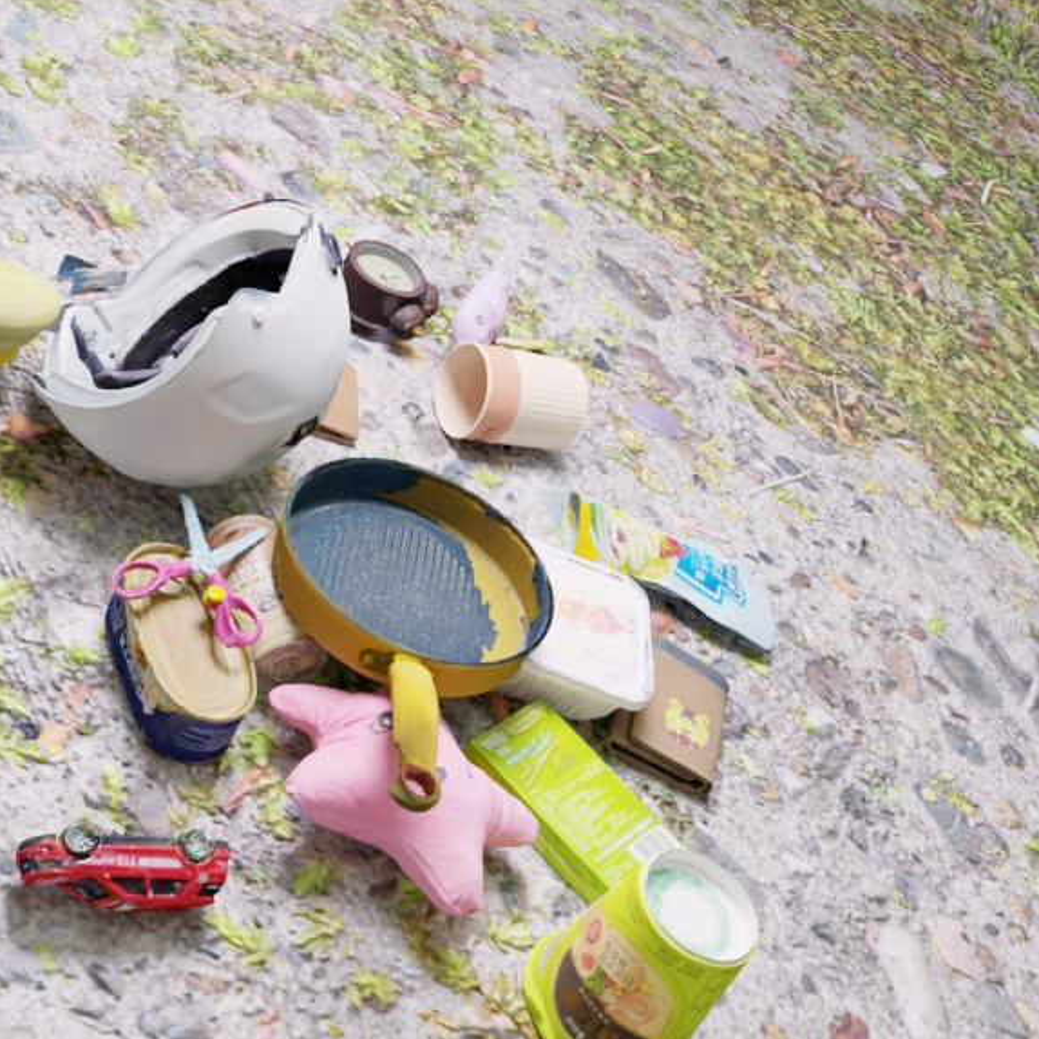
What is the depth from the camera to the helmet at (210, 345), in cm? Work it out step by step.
Edges: (62, 425), (338, 248)
Physical size parallel to the image plane ≈ 23.5 cm
Size in pixels = sqrt((338 - 62)^2 + (425 - 248)^2) = 328 px
Focal length ≈ 1660 px
Distance from the camera = focal length * physical size / size in pixels = 1660 * 23.5 / 328 = 118.9 cm
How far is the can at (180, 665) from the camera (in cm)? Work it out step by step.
Edges: (127, 554), (239, 727)
Physical size parallel to the image plane ≈ 13.2 cm
Size in pixels = sqrt((239 - 127)^2 + (727 - 554)^2) = 206 px
Distance from the camera = focal length * physical size / size in pixels = 1660 * 13.2 / 206 = 106.4 cm
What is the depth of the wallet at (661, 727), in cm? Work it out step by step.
Edges: (705, 665), (653, 769)
Physical size parallel to the image plane ≈ 8.7 cm
Size in pixels = sqrt((705 - 653)^2 + (769 - 665)^2) = 116 px
Distance from the camera = focal length * physical size / size in pixels = 1660 * 8.7 / 116 = 124.5 cm
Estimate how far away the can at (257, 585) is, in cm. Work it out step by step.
Edges: (239, 514), (299, 682)
Physical size parallel to the image plane ≈ 12.0 cm
Size in pixels = sqrt((299 - 239)^2 + (682 - 514)^2) = 178 px
Distance from the camera = focal length * physical size / size in pixels = 1660 * 12.0 / 178 = 111.9 cm
